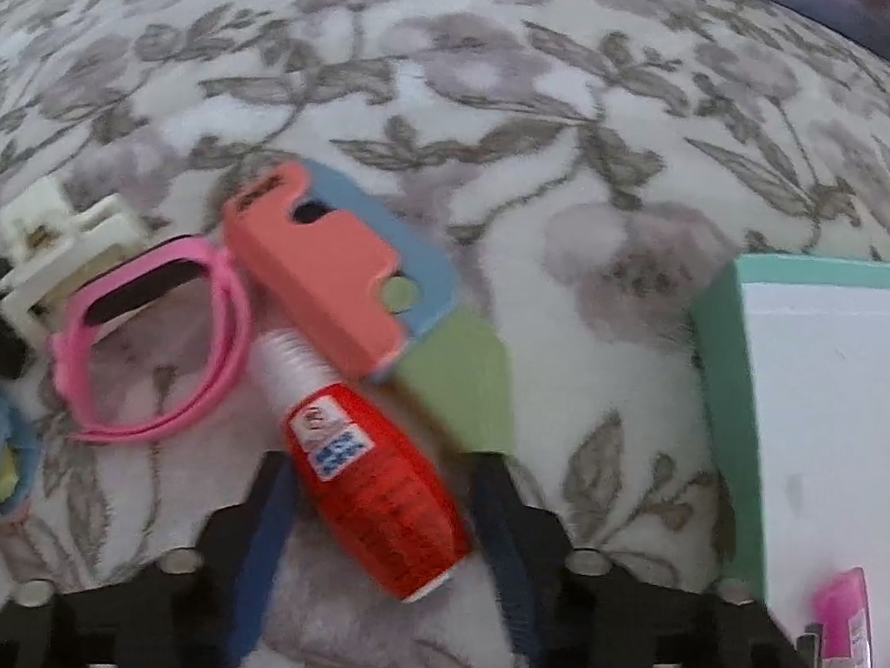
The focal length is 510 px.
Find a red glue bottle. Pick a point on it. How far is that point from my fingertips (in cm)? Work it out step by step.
Where the fingertips would meet: pixel (381, 470), depth ≈ 12.9 cm
Red glue bottle: pixel (384, 500), depth ≈ 10.8 cm
Ahead = object depth - fingertip depth = 10.8 - 12.9 = -2.1 cm
Right of the fingertips ≈ 0.1 cm
Down from the fingertips ≈ 0.1 cm
Distance = √(ahead² + right² + down²) = √((-2.1)² + 0.1² + 0.1²) = 2.1 cm
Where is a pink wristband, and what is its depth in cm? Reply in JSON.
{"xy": [144, 279], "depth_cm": 13.1}
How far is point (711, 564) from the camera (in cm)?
10.8
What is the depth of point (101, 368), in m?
0.148
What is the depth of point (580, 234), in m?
0.154
